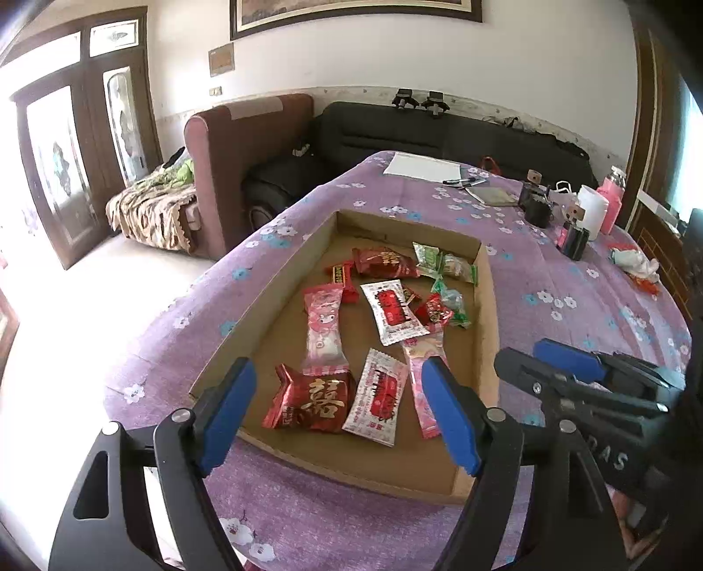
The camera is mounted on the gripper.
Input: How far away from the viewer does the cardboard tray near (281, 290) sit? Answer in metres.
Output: 0.266 m
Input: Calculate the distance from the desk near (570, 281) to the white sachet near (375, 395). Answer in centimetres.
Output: 36.7 cm
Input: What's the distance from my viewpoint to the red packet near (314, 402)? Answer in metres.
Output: 0.178 m
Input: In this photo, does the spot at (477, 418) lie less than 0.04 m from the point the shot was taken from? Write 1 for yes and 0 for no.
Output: 0
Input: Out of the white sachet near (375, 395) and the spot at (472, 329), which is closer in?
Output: the white sachet near (375, 395)
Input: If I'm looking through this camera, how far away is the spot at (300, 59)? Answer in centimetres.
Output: 143.7 cm
